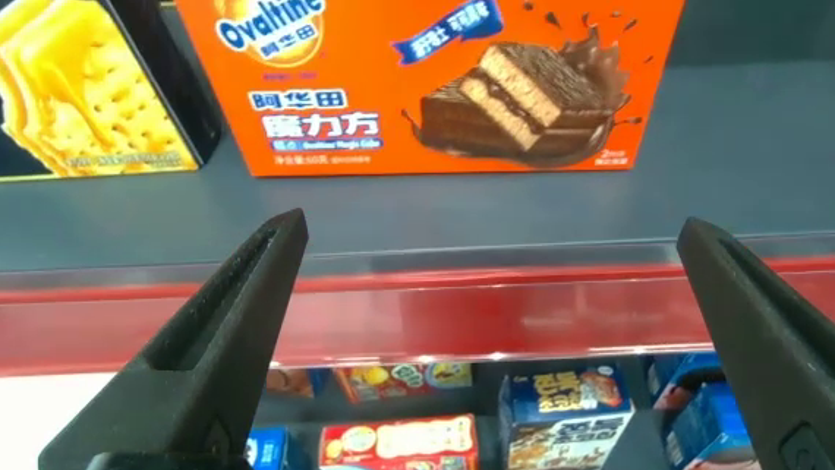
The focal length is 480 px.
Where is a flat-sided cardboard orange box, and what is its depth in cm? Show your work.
Position in the image: (425, 76)
Edges: (211, 82), (658, 82)
Span in the image = 658 - 211 = 447 px
Physical span ≈ 17.6 cm
Distance = focal length * physical span / span in the image = 480 * 17.6 / 447 = 18.9 cm
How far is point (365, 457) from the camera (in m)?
0.438
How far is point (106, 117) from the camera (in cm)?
20.3
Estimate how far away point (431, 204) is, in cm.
21.0
